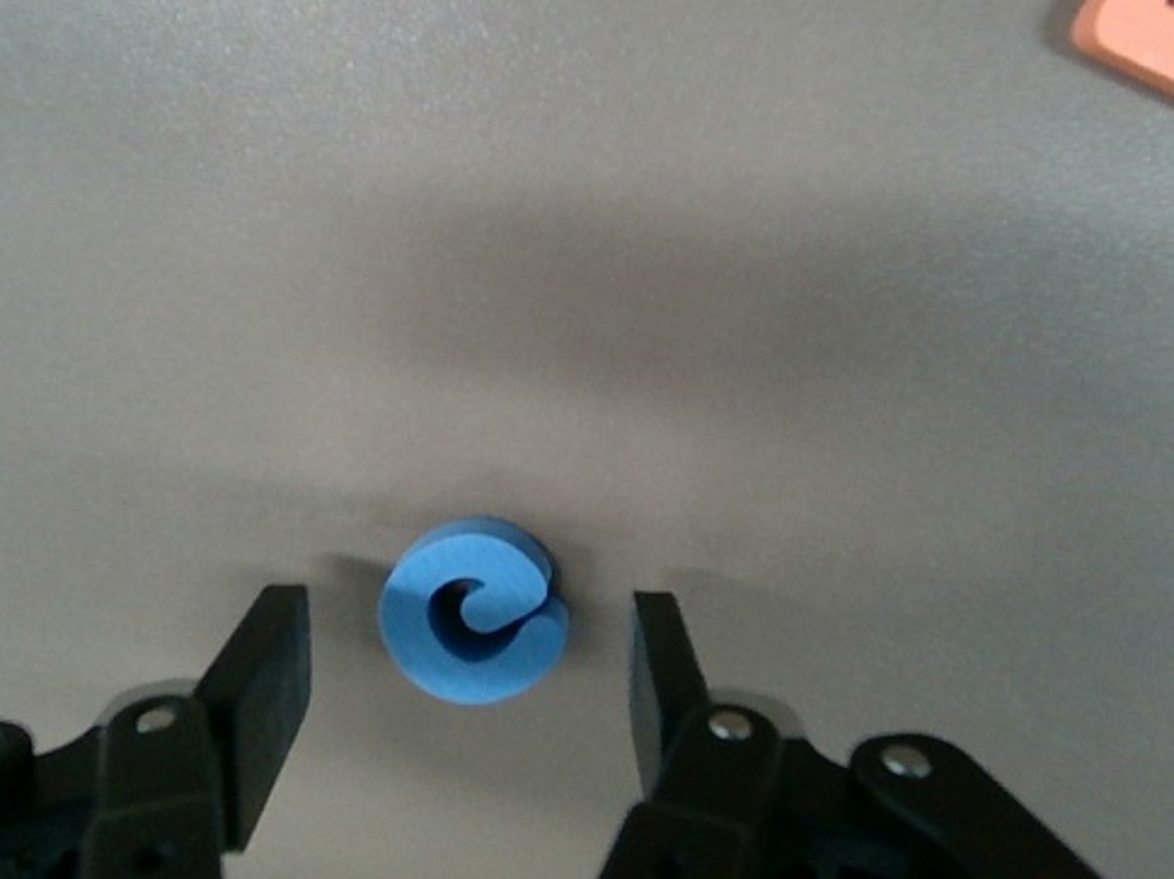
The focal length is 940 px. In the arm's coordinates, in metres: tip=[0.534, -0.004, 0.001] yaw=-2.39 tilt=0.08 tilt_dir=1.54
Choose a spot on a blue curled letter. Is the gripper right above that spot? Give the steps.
Blue curled letter: pixel (468, 611)
Spot straight below the gripper: (466, 662)
Gap right in the picture ≈ 0.000 m
Gap up in the picture ≈ 0.009 m
Picture right, in the arm's axes = (cos(yaw), sin(yaw)) = (cos(-2.39), sin(-2.39)) = (-0.731, -0.683)
Picture up, in the arm's axes = (-sin(yaw), cos(yaw)) = (0.683, -0.731)
Move = gap right × picture right + gap up × picture up = 0.000 × (-0.731, -0.683) + 0.009 × (0.683, -0.731) = (0.006, -0.007) m
New position = tip + move = (0.534, -0.004) + (0.006, -0.007) = (0.540, -0.011) m
Length of the move = √(0.006² + (-0.007)²) = 0.009 m
Lined up (within 0.02 m)? 0.009 < 0.02, so yes
